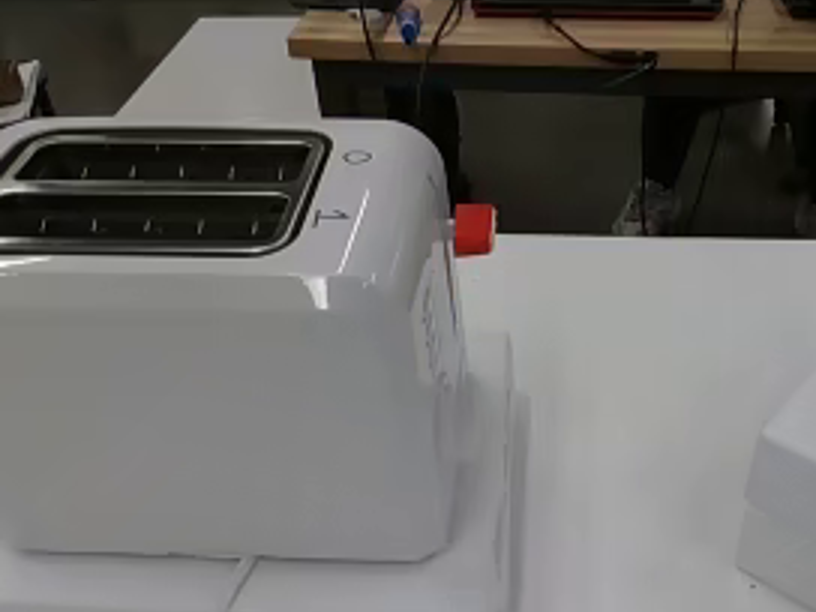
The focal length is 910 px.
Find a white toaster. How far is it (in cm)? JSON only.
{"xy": [232, 328], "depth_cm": 38.1}
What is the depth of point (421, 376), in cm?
41.4
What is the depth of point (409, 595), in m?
0.46
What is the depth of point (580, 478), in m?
0.58
